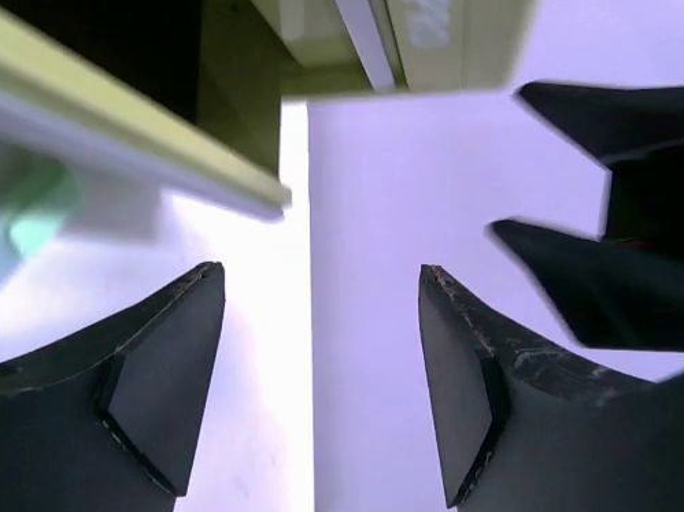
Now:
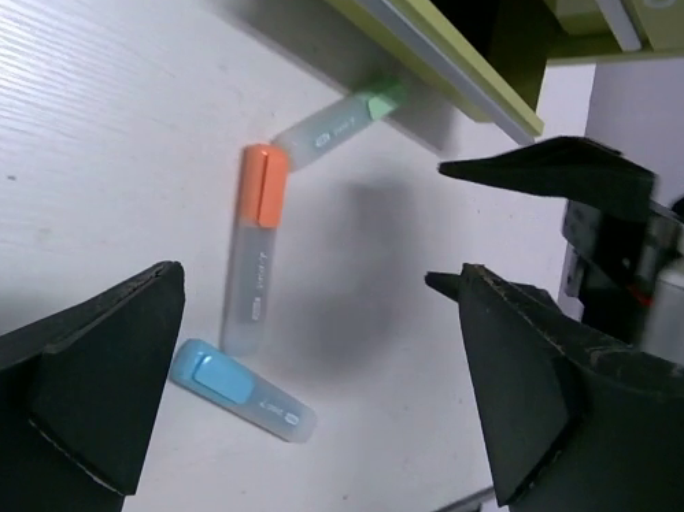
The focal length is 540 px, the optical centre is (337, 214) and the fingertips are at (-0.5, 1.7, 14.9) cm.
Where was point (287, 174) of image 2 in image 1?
out of view
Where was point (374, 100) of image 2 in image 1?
[23, 224]
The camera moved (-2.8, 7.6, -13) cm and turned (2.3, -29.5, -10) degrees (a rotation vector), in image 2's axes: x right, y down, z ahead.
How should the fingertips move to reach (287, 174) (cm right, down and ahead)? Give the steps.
Same point in image 1: out of view, so can't triangulate
Depth by eye: about 30.1 cm
Right of the camera = (x - centre x) * depth / focal length = (287 - 337) * 30.1 / 540 = -2.8 cm
Down from the camera = (y - centre y) * depth / focal length = (174 - 214) * 30.1 / 540 = -2.2 cm
From the fingertips = (right, down, depth) - fingertips = (-2.8, -2.2, 30.1) - (-0.5, 1.7, 14.9) = (-2.3, -3.9, 15.2) cm
Between the fingers? no
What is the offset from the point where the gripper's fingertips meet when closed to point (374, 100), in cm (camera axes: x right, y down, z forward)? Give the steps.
Same point in image 1: (23, 224)
Lens distortion: small
With the camera's turn undone = (23, 224) rotated by (-2.3, 29.5, 10) degrees = (330, 218)
Shift in y = 218 - 100 = 118 px
Pixels from centre = 218 - 214 = 4 px
Depth = (focal length * move down - pixels from centre * move ahead) / shift = (540 * 7.6 - 4 * (-13)) / 118 = (4104 - (-52)) / 118 = 4156 / 118 = 35.2 cm
Right of the camera = (x - centre x) * depth / focal length = (374 - 337) * 35.2 / 540 = 2.4 cm
Down from the camera = (y - centre y) * depth / focal length = (100 - 214) * 35.2 / 540 = -7.4 cm
From the fingertips = (right, down, depth) - fingertips = (2.4, -7.4, 35.2) - (-0.5, 1.7, 14.9) = (2.9, -9.1, 20.3) cm
Between the fingers? no
